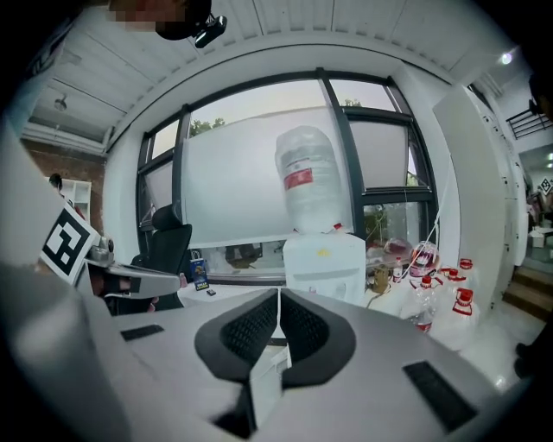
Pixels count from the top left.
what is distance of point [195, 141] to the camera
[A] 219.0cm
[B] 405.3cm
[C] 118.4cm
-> C
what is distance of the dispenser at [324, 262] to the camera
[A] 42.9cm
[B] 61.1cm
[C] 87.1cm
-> A
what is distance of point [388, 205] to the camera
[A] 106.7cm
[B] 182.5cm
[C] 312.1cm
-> A
